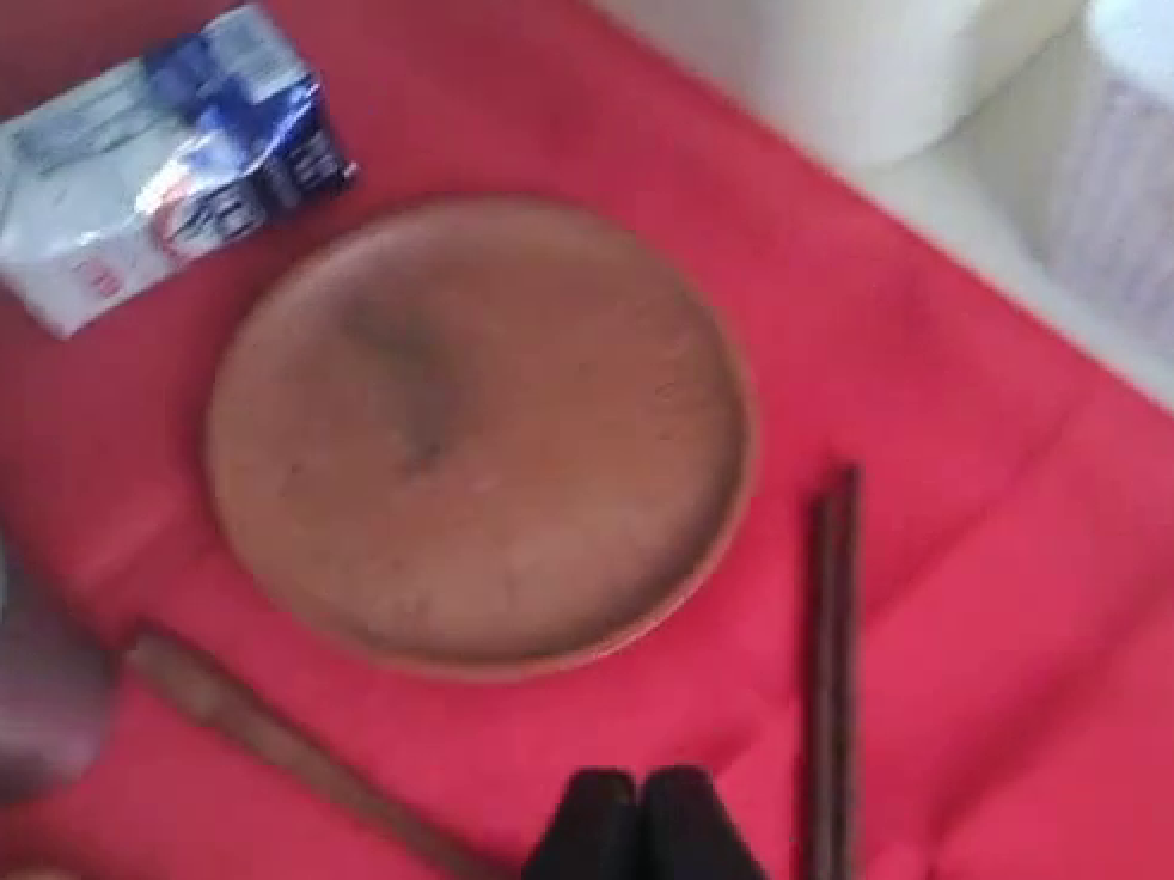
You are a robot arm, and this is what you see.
Would the brown wooden plate go between two walls 60 mm apart? Answer: no
How much distance separates the camera from the brown wooden plate? No need to be exact. Answer: Judging by eye, the brown wooden plate is 326 mm from the camera.
